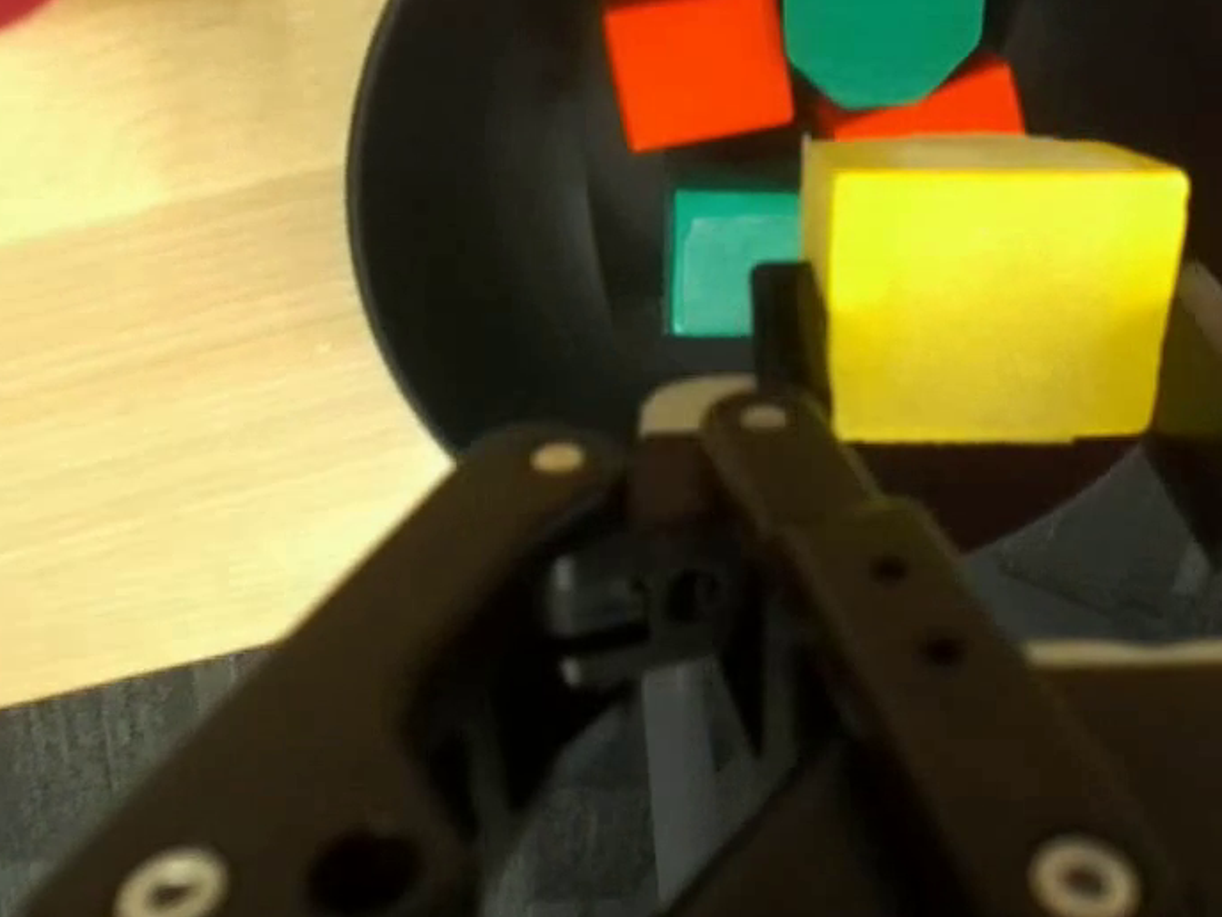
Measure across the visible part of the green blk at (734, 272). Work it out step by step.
True span ~ 3.3 cm
Endpoints: (734, 189), (734, 338)
Apparent span = 338 - 189 = 149 px
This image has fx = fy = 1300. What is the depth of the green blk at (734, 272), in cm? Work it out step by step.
Distance = focal length * true span / apparent span = 1300 * 3.3 / 149 = 28.8 cm
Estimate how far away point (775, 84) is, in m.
0.247
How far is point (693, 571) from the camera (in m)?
0.118
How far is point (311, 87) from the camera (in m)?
0.275
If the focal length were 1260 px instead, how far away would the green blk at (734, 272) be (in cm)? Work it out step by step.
Distance = focal length * true span / apparent span = 1260 * 3.3 / 149 = 27.9 cm
